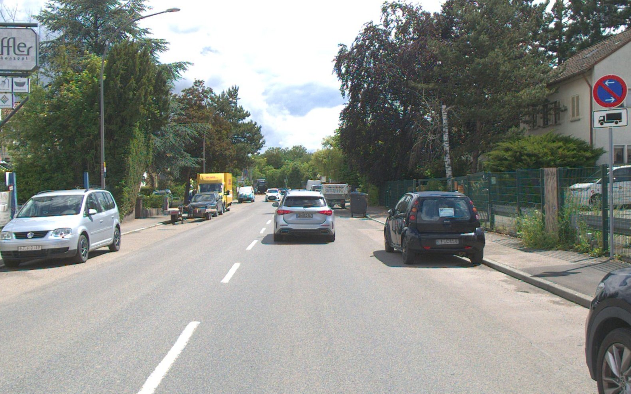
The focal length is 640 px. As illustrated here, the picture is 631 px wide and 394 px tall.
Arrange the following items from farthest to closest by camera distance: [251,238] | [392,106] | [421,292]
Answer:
[392,106] > [251,238] > [421,292]

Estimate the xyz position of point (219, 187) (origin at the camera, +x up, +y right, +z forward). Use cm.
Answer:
(65, -694, 4619)

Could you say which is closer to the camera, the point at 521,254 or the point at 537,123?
the point at 521,254

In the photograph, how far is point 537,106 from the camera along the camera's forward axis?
40642 mm

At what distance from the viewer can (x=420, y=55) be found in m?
41.1

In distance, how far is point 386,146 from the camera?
42.7m

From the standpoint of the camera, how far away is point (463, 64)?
124ft

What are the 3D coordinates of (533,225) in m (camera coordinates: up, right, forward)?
(-0.65, 5.29, 15.63)

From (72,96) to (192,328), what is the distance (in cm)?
2630

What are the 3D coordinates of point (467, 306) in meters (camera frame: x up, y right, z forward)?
(-1.38, 2.01, 8.46)

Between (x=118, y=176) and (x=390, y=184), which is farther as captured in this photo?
(x=390, y=184)

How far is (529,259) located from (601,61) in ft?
78.1

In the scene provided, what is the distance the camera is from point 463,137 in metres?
42.9

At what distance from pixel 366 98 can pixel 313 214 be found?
2436 cm

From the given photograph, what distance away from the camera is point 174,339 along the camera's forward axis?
6.55 m

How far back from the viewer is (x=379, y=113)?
39987mm

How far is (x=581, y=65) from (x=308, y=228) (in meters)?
24.9

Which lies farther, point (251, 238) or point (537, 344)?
point (251, 238)

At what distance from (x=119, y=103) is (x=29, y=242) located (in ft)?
61.1

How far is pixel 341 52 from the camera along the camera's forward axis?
42.5 meters

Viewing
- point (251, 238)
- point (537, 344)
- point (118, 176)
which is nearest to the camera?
point (537, 344)

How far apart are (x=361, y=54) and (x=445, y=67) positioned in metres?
6.06

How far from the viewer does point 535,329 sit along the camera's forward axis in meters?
7.09
